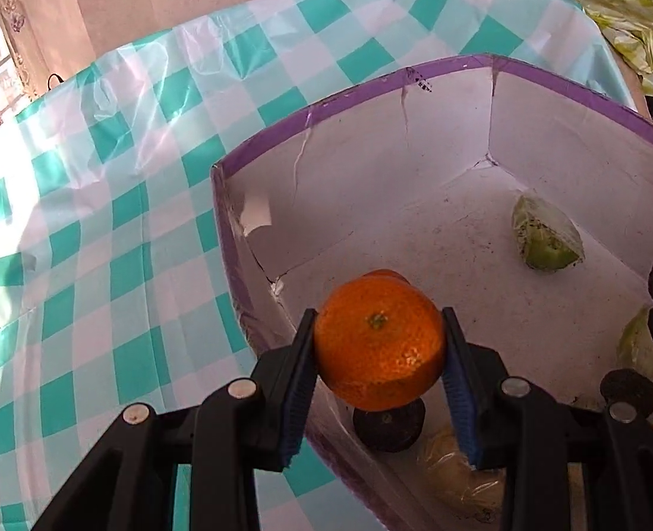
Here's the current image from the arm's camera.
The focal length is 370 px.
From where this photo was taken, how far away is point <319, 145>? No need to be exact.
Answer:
24 centimetres.
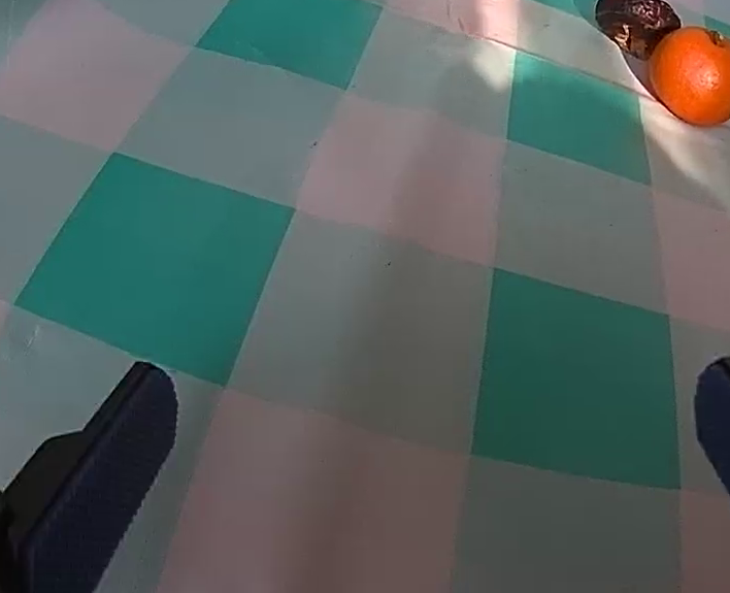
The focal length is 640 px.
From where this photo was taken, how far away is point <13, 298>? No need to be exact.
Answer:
14 centimetres.
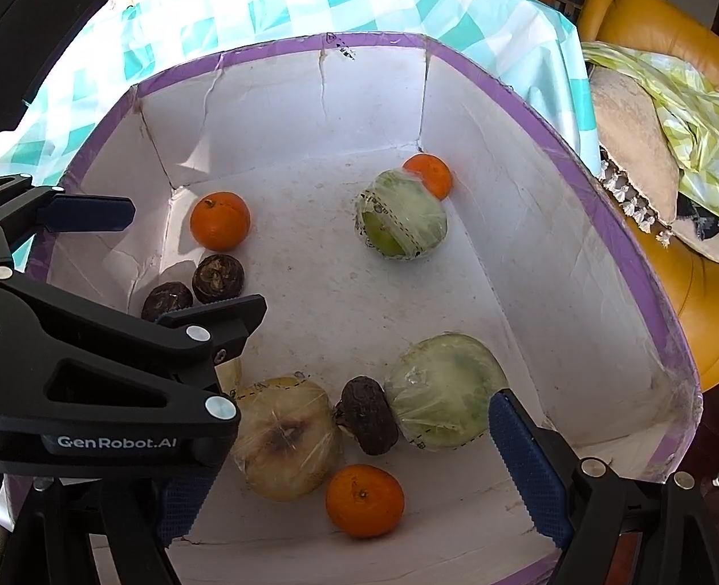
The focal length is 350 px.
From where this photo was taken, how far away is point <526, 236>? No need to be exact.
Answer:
18 centimetres.
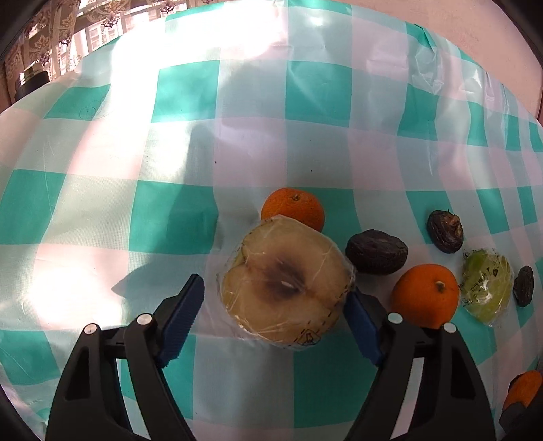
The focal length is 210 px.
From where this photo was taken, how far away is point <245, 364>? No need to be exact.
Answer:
10 centimetres.
